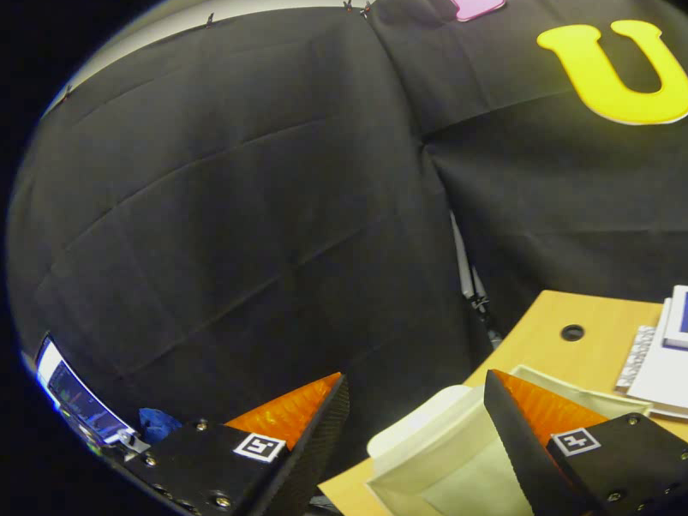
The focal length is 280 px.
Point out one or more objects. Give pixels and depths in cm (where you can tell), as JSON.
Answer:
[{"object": "counter", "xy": [596, 359], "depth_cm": 33.4}, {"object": "storage box", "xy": [451, 479]}]

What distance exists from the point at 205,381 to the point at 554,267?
41.74 inches

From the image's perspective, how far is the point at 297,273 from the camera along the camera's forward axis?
73.5 cm

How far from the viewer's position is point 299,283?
740 millimetres

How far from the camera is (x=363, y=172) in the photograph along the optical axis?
74.9 cm

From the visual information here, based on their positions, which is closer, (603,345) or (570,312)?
(603,345)

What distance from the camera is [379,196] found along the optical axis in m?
0.774

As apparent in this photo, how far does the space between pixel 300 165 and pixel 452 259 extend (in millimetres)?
573

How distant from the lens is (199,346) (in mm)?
656

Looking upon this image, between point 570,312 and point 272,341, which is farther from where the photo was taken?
point 272,341

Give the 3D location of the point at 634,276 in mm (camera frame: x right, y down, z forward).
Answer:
(671, 44, 394)

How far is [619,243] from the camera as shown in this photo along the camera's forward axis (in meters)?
0.416

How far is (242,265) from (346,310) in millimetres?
322

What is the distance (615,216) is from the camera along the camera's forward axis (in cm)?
40.4

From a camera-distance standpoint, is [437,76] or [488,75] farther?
[437,76]

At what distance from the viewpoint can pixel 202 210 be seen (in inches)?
24.73

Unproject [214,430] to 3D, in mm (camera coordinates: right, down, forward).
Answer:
(-51, 66, 73)

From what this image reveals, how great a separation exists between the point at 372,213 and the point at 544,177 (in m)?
0.479
